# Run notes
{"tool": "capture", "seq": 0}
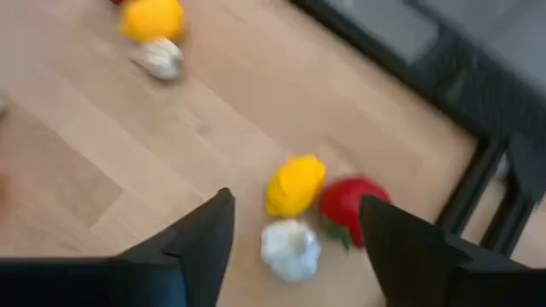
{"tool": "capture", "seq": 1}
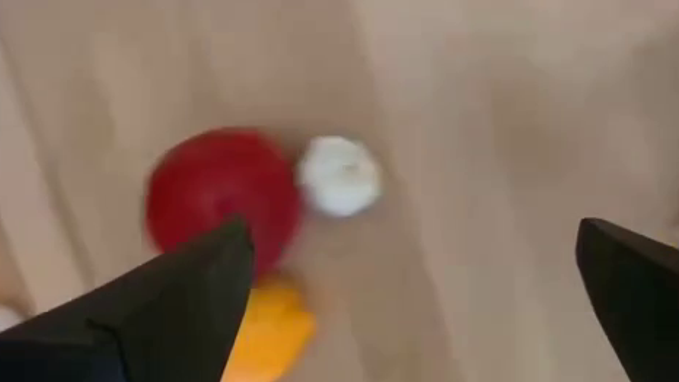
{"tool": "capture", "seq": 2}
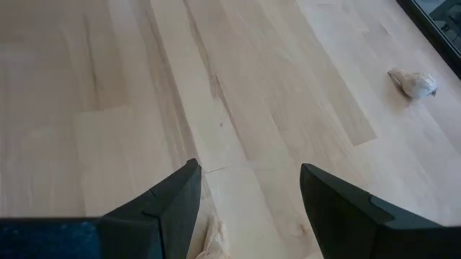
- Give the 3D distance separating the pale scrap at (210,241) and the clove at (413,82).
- Approximately 0.365m
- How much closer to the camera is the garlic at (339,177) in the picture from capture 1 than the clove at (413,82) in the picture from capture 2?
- 0.144m
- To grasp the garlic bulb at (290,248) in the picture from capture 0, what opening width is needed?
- Approximately 0.055m
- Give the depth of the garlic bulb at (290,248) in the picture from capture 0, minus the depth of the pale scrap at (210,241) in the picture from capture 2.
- 0.053m
